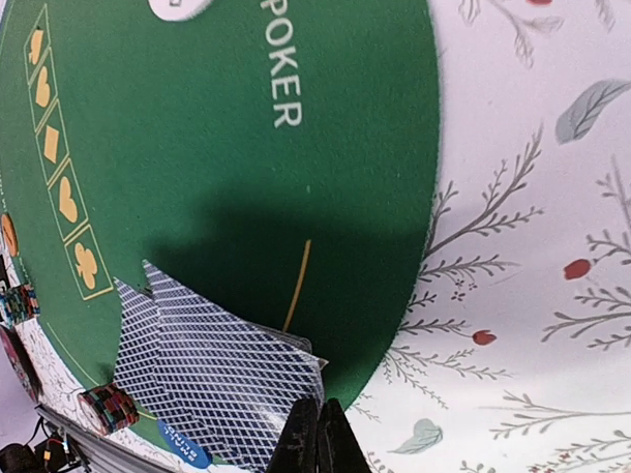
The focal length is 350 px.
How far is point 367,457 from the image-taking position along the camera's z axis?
13.5 cm

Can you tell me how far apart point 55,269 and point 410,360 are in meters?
0.28

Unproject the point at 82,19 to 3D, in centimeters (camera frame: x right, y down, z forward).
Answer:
(-13.9, -13.0, 15.1)

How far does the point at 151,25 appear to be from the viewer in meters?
0.13

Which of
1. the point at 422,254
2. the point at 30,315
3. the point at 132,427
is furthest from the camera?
the point at 30,315

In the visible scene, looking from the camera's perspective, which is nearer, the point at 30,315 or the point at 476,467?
the point at 476,467

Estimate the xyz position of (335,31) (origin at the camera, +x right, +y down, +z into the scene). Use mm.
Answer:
(6, -62, 95)

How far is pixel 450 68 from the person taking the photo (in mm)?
85

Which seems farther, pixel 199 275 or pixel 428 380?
pixel 199 275

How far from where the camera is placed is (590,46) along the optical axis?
65mm

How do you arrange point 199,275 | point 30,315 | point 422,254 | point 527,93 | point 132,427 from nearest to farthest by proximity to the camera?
1. point 527,93
2. point 422,254
3. point 199,275
4. point 132,427
5. point 30,315

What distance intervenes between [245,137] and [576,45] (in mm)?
109

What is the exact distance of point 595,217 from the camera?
76 millimetres

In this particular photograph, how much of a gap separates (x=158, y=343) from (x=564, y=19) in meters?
0.18

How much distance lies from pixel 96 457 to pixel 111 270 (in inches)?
16.76

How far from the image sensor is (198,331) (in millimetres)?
126

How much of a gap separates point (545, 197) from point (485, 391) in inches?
2.65

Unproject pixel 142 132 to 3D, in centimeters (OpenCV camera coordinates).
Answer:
(-7.9, -4.7, 14.3)

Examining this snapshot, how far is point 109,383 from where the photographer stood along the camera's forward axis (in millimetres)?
234

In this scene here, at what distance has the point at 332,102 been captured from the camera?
0.333ft

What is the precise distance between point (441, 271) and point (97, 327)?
9.24 inches

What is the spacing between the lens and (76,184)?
0.606 feet
